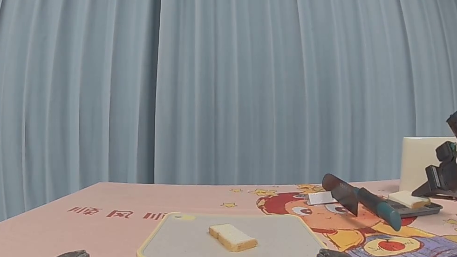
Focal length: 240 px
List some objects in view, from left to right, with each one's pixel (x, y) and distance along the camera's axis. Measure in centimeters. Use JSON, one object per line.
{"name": "bread slice", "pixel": [235, 240], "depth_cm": 32.2}
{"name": "knife", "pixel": [350, 196], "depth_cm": 43.0}

